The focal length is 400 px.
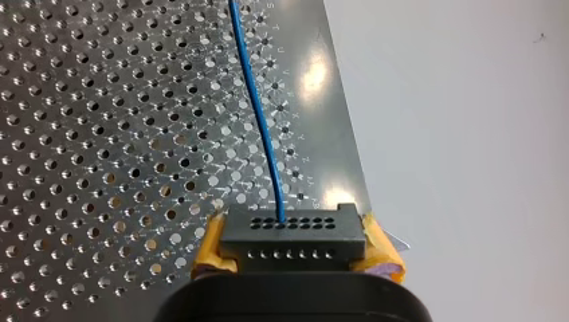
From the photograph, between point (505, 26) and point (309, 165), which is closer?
point (309, 165)

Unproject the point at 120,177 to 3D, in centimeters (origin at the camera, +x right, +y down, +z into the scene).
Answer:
(-13.5, 0.4, 32.9)

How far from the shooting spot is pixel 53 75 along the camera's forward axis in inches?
12.79

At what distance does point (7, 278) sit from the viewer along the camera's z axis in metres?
0.310

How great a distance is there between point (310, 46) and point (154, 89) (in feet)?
0.462

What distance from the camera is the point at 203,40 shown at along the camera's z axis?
35.0 centimetres

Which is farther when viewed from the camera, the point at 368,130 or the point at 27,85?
the point at 368,130

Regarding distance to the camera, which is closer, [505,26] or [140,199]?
[140,199]

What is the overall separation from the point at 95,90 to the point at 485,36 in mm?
370

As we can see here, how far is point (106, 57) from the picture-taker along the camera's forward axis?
0.333 meters

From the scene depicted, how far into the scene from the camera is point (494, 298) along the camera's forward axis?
0.404m

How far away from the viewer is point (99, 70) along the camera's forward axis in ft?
1.087

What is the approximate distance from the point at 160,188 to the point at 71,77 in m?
0.114

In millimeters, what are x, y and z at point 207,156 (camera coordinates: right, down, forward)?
(-67, -14, 344)

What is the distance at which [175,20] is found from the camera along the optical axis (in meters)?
0.344

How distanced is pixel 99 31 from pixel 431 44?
30.2cm

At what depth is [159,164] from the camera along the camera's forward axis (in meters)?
0.338

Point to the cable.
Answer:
(259, 114)
